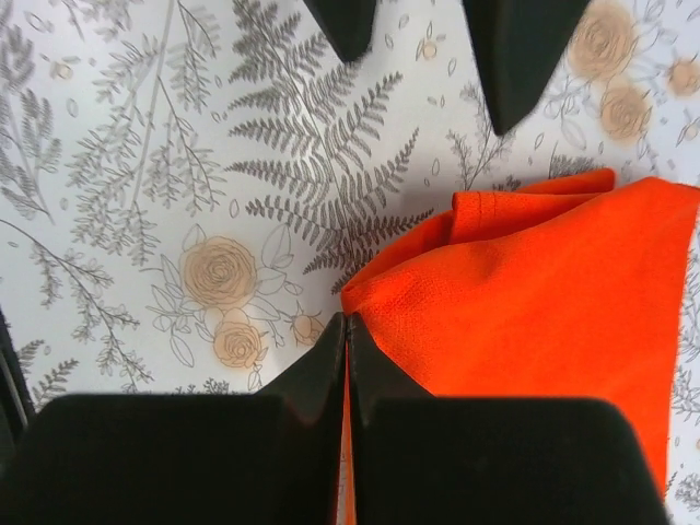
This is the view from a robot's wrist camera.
Question: Find the distance between the point at (643, 290) and the camera.
[A] 22.4 centimeters
[B] 33.2 centimeters
Answer: A

Question: Find the distance between the point at (639, 268) and the camera.
[A] 22.0 centimeters
[B] 10.3 centimeters
Answer: A

Question: Find the distance between the point at (299, 293) and the camera.
[A] 37.5 centimeters
[B] 9.3 centimeters
[C] 23.6 centimeters
[D] 14.8 centimeters
Answer: C

Question: Find the distance between the point at (619, 343) and the camera.
[A] 12.0 centimeters
[B] 22.7 centimeters
Answer: B

Question: Find the distance between the point at (381, 49) and the camera.
[A] 10.3 centimeters
[B] 21.6 centimeters
Answer: B

Question: Find the distance between the point at (649, 222) and the camera.
[A] 57.4 centimeters
[B] 21.4 centimeters
[C] 35.1 centimeters
[D] 13.1 centimeters
Answer: B

Question: depth from camera for the point at (657, 329)
[A] 23.0 centimeters
[B] 34.2 centimeters
Answer: A

